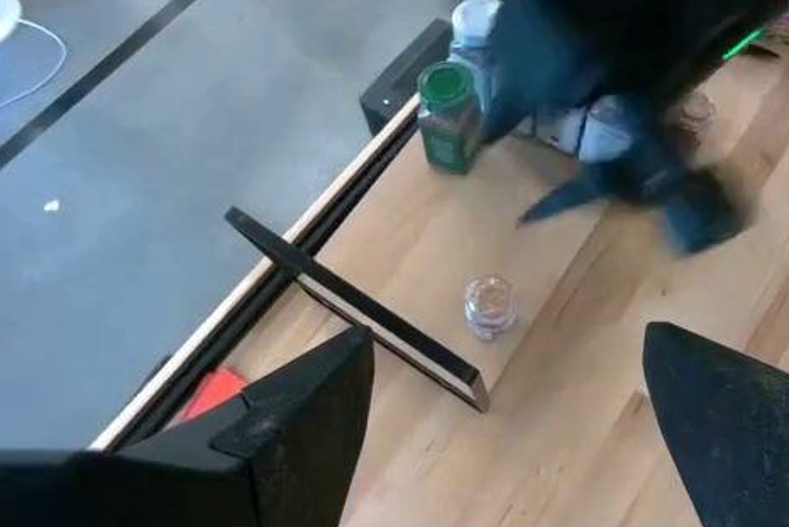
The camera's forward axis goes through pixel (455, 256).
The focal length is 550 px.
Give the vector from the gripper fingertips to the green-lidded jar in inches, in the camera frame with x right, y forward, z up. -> [-0.6, 12.9, 5.1]
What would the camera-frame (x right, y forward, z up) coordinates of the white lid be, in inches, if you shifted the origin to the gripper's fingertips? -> [0.3, 13.5, 8.7]
